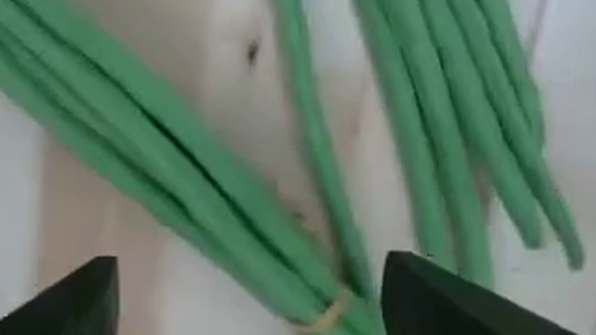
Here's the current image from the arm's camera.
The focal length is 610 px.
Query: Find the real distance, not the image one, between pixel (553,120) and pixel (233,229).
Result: 9.7cm
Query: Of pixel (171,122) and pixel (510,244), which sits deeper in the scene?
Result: Pixel (510,244)
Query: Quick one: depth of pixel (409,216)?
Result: 19.0cm
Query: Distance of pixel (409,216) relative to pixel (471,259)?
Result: 2.4cm
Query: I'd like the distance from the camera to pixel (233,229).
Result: 17.7cm
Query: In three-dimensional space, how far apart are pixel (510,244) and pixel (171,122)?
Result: 11.0cm
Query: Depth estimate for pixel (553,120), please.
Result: 18.9cm
